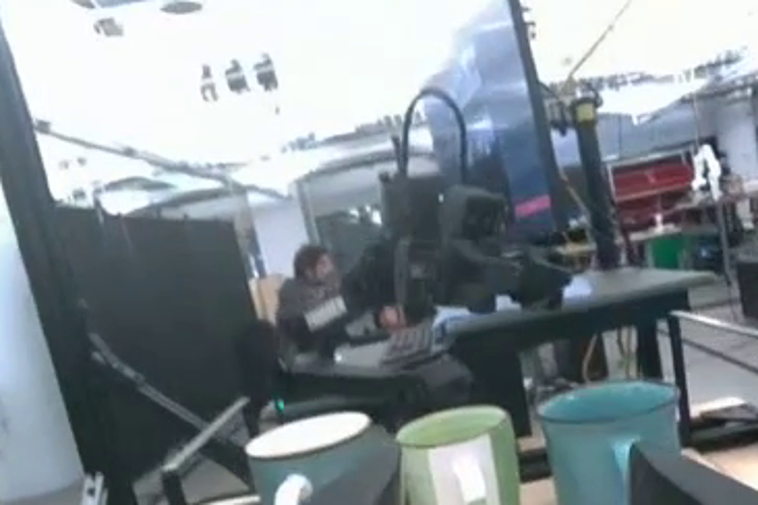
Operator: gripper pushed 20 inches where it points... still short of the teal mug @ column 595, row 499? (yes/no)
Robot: No.
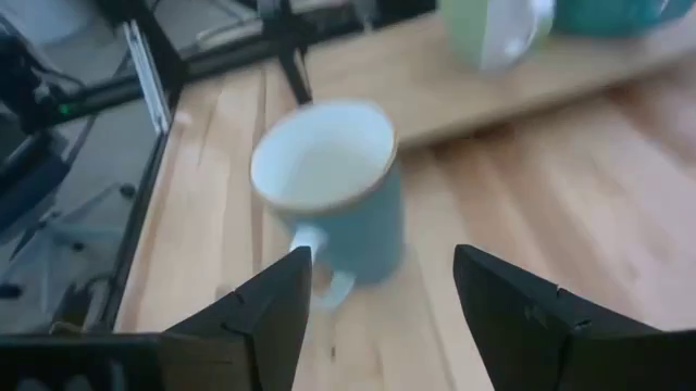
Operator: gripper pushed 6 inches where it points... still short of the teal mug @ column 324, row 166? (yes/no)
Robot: No.
